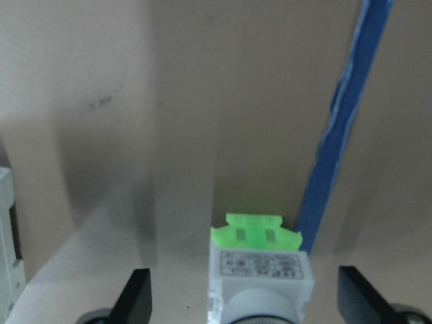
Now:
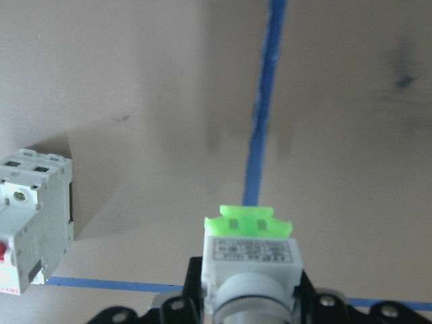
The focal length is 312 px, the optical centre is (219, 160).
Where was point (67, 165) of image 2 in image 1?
[3, 178]
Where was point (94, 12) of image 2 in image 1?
out of view
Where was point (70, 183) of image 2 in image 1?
[12, 207]
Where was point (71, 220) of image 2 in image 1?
[20, 259]
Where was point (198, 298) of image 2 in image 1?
on the gripper
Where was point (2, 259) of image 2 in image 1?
out of view
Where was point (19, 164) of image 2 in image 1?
out of view
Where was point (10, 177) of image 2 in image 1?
out of view
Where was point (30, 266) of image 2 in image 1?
out of view
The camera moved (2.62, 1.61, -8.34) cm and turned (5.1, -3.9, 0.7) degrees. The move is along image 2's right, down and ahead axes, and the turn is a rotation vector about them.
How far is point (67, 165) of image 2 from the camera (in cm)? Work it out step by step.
In image 1: (3, 178)
Lens distortion: small
With the camera's turn undone = (3, 178) rotated by (-5.1, 3.9, -0.7) degrees = (32, 207)
Parallax in y = 207 − 165 = 42 px
Pixels from centre = 207 − 160 = 47 px
Depth = (focal length × move down − pixels from centre × move ahead) / parallax = (312 × 1.61 − 47 × (-8.34)) / 42 = (502.32 − (-391.98)) / 42 = 894.3 / 42 = 21.3 cm
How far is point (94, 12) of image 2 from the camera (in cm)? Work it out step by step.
In image 1: out of view, so can't triangulate
Depth by eye ≈ 16.9 cm
